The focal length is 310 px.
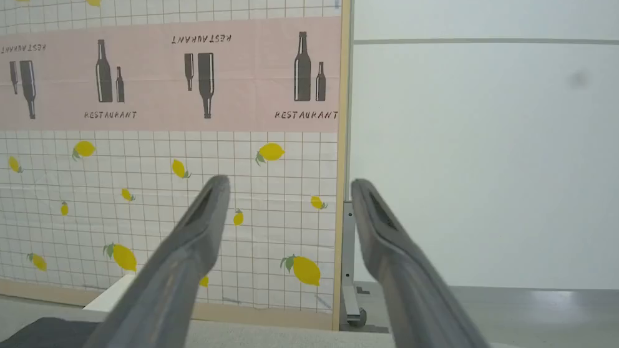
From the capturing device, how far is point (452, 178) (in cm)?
107.0

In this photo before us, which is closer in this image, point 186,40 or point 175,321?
point 175,321

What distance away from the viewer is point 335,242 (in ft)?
2.987

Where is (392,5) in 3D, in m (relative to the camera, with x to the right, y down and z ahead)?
(0.265, -0.540, 0.979)

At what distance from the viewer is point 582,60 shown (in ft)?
3.256

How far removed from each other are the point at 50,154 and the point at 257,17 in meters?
0.801

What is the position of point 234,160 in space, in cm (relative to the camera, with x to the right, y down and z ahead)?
(-22.0, -3.9, 89.0)

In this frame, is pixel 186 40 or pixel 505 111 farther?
pixel 505 111

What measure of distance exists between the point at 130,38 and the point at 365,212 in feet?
3.285

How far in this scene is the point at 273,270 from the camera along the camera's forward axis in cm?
94.7

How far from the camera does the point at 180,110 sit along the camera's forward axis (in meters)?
0.867

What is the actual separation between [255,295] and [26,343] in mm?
654

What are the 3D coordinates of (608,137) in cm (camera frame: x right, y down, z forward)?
(94.9, -11.7, 103.2)

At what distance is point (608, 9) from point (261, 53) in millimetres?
1081

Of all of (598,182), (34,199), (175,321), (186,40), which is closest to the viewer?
(175,321)

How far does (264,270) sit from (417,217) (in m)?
0.544

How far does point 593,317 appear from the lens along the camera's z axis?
116.6cm

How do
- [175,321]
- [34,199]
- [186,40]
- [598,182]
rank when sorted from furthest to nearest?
[598,182]
[34,199]
[186,40]
[175,321]

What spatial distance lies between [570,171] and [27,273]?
1888 mm

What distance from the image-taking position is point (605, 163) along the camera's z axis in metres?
1.047

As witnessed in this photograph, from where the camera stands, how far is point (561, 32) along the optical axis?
0.982m

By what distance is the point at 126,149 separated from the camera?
2.940 feet

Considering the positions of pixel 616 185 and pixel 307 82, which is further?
pixel 616 185
